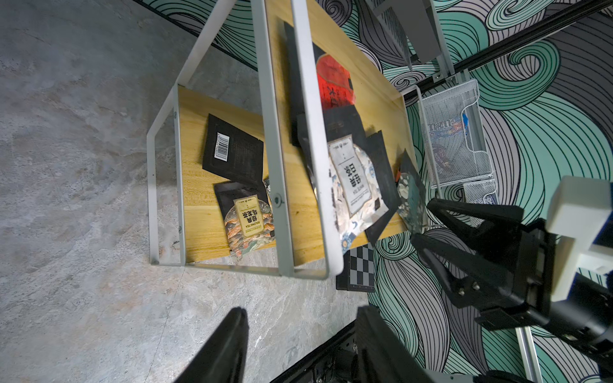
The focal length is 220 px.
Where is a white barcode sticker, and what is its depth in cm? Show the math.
Pixel: (222, 144)
Edge pixels: (220, 159), (223, 134)
Span in the image = √((223 − 220)² + (159 − 134)²) = 25 px
Actual span ≈ 3.3 cm
Distance from the camera = focal length × actual span / span in the image = 220 × 3.3 / 25 = 29.0 cm
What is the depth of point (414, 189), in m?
0.304
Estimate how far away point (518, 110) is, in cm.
62.5
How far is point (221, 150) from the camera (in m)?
0.280
